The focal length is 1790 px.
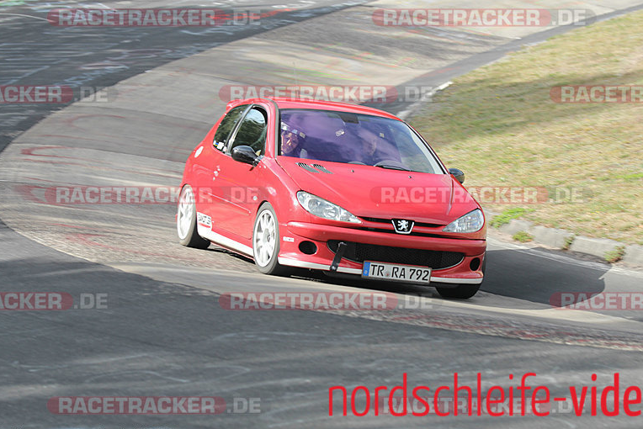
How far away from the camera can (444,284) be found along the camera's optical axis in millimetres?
15847

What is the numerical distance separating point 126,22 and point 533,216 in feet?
149

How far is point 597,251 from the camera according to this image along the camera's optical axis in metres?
21.5

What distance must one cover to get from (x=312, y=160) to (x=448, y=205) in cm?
148

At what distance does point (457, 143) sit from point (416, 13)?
126ft

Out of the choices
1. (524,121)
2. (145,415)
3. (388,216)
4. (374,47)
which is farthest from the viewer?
(374,47)

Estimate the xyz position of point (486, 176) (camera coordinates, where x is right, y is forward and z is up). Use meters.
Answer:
(2.69, 29.20, 0.62)

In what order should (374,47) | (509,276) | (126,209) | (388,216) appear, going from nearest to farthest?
(388,216) < (509,276) < (126,209) < (374,47)

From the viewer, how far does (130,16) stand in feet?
231

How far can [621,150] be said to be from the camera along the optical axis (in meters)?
31.1

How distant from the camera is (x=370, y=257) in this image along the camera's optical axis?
15.1 metres

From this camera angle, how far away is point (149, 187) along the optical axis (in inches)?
1093

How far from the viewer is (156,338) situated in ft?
35.6

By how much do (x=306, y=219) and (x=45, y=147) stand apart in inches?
709

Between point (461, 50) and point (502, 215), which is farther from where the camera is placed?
point (461, 50)

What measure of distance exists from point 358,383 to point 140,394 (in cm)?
124

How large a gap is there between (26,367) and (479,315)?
187 inches

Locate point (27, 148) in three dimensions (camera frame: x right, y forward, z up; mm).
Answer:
(-5225, 31878, 1173)

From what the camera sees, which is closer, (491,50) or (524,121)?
(524,121)

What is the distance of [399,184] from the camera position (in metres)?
16.1

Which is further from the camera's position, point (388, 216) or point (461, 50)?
point (461, 50)

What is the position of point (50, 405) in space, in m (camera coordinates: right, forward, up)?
(-1.32, 8.71, -0.93)

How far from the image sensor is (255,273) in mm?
16189
